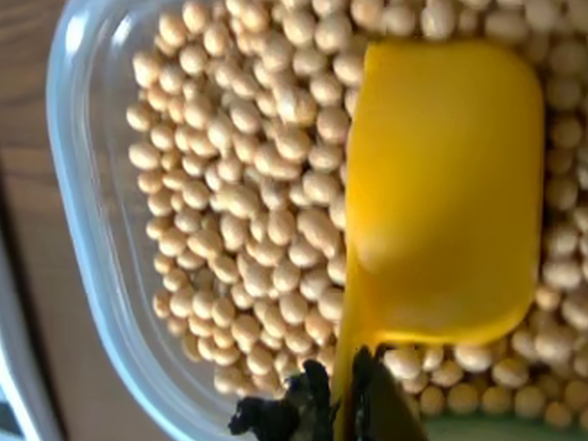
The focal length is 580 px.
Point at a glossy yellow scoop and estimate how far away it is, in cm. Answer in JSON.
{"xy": [445, 140], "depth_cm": 10.2}
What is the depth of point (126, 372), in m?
0.142
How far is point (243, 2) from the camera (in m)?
0.123
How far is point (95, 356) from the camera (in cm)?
27.4
